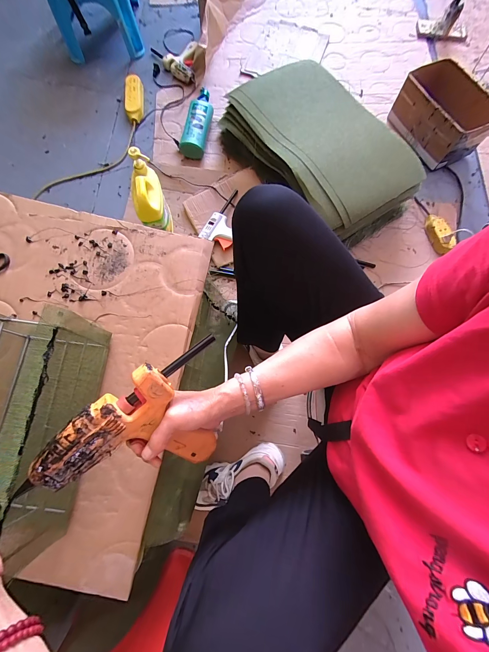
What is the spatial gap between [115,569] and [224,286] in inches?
26.00

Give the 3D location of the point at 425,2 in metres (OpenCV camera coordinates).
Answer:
(0.795, -1.421, 1.185)

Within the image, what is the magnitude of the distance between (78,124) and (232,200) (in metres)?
0.645

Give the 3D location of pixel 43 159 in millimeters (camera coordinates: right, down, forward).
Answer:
(-714, -592, 959)

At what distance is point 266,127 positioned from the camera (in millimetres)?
806

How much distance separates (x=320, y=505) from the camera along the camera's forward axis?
0.393 meters

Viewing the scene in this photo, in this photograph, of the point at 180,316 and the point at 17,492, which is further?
the point at 180,316

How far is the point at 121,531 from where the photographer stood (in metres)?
0.390

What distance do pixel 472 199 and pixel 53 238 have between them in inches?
49.23

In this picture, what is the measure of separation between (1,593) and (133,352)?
0.955ft

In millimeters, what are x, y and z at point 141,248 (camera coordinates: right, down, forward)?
(-187, -140, 490)

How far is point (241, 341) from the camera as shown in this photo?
2.134 ft

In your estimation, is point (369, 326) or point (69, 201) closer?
point (369, 326)

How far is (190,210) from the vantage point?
34.38 inches

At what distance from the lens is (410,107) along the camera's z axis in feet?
2.967

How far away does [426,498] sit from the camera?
8.02 inches

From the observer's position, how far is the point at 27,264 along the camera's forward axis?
478 millimetres

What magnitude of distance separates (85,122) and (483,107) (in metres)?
1.346

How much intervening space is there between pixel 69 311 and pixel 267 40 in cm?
128.9

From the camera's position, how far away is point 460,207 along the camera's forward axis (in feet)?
3.034

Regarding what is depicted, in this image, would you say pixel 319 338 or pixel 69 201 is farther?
pixel 69 201

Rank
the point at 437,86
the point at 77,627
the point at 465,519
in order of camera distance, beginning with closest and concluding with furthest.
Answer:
the point at 465,519
the point at 77,627
the point at 437,86

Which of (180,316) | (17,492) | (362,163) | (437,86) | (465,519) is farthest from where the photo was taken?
(437,86)
